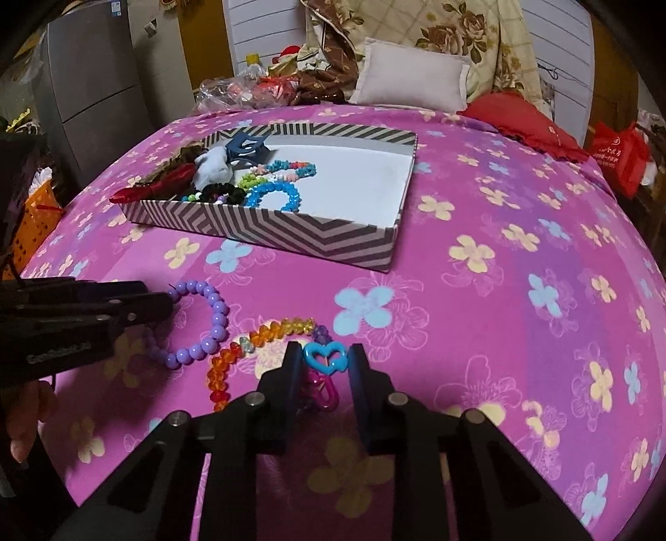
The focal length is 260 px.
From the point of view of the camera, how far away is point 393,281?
0.161 metres

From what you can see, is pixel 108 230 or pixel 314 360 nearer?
pixel 314 360

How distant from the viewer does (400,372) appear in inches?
4.77

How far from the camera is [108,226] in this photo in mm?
271

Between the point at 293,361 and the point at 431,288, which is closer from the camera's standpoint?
the point at 293,361

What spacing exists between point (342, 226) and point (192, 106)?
169.0 cm

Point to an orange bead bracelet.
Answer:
[267, 333]

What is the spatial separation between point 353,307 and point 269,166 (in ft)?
0.701

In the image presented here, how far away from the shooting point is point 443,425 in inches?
2.57

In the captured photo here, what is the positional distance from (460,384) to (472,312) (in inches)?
1.94

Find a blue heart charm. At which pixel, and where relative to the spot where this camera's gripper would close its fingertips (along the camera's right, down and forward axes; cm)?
[325, 358], offset (0.1, 0.2, -0.1)

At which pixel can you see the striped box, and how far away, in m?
(291, 233), 0.168 m

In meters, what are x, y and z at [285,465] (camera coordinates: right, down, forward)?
(-0.017, 0.083, 0.095)

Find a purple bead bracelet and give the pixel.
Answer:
(208, 329)

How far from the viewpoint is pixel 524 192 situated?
0.773ft

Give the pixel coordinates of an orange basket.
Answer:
(33, 221)

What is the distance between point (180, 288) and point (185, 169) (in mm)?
154

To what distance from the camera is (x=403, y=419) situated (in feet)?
0.217

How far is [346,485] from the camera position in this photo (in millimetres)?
87

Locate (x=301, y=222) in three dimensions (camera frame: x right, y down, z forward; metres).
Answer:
(-0.012, -0.039, 0.156)

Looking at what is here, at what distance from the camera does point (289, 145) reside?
1.118ft

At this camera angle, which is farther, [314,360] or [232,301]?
[232,301]
